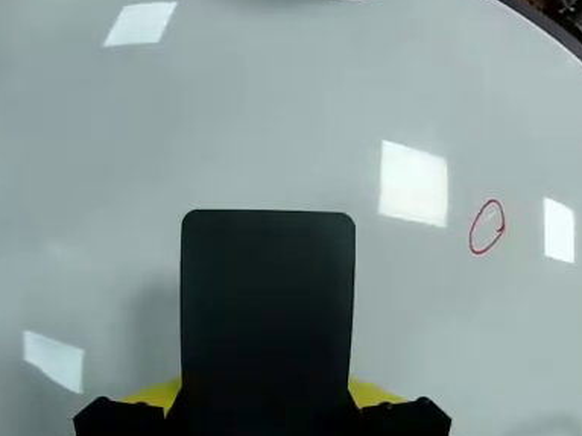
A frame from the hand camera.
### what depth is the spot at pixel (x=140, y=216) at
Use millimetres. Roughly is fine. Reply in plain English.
The camera is separated from the spot at pixel (x=140, y=216) by 157 mm.

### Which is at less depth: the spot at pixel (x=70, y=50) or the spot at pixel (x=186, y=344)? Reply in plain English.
Of the two, the spot at pixel (x=70, y=50) and the spot at pixel (x=186, y=344), the one nearest the camera is the spot at pixel (x=186, y=344).

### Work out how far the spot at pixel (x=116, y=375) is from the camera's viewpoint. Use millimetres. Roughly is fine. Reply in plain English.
The photo places the spot at pixel (x=116, y=375) at a depth of 138 mm.

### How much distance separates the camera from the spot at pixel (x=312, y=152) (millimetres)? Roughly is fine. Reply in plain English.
The spot at pixel (x=312, y=152) appears at a camera distance of 175 mm.

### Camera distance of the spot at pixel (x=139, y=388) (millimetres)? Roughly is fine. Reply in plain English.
Measured from the camera, the spot at pixel (x=139, y=388) is 139 mm away.

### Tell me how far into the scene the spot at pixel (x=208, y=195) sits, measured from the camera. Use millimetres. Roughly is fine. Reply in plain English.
As far as I can tell, the spot at pixel (x=208, y=195) is 164 mm from the camera.

